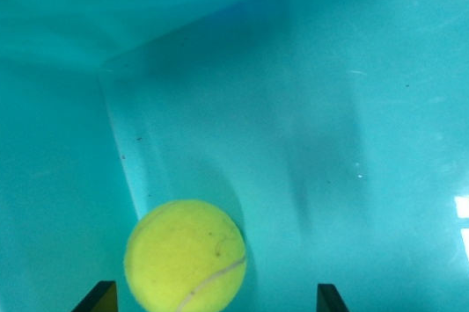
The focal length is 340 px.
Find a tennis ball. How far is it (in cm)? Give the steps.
Pixel: (186, 250)
Opposite edges: (124, 261), (245, 261)
Size in pixels = 245 - 124 = 121 px
True size ≈ 6.3 cm
Depth = focal length * true size / size in pixels = 340 * 6.3 / 121 = 17.7 cm
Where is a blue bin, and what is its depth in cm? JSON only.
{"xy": [333, 99], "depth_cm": 18.1}
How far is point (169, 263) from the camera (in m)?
0.164
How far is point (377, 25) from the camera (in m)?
0.168
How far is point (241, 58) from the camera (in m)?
0.193
